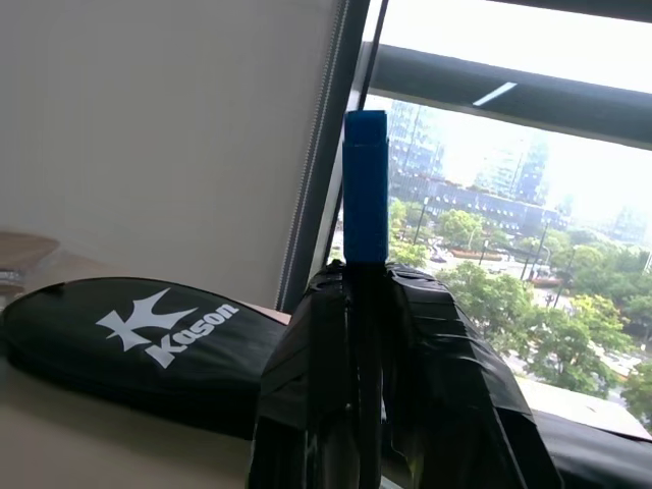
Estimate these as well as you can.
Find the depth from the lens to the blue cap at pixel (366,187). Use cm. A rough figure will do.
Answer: 9 cm
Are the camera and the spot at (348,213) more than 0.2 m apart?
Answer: no
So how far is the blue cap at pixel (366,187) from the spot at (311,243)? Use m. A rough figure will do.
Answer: 0.68 m
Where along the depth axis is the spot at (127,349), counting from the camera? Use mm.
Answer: 315 mm
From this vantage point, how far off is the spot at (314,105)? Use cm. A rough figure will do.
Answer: 74 cm
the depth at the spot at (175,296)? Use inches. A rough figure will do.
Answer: 17 in
